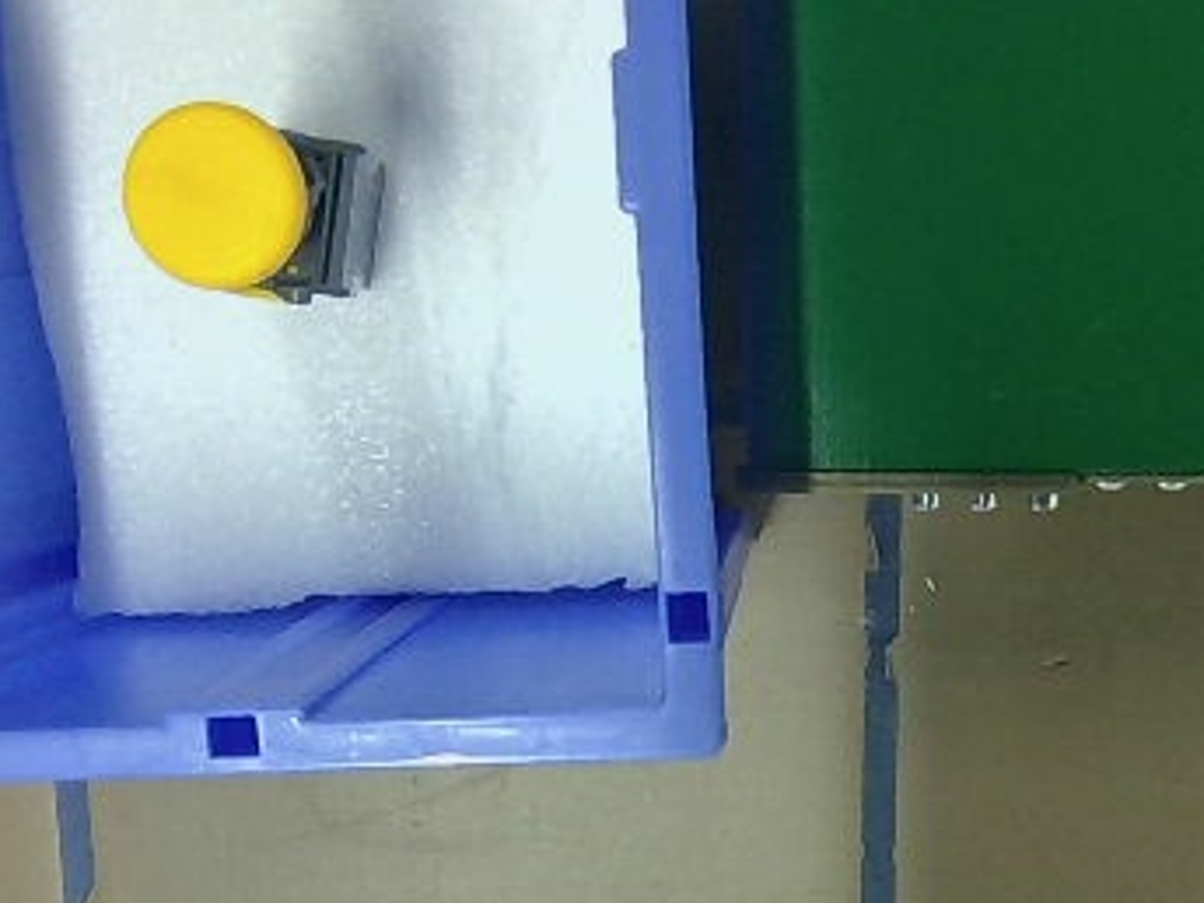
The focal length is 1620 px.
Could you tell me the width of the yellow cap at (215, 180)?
0.039 m.
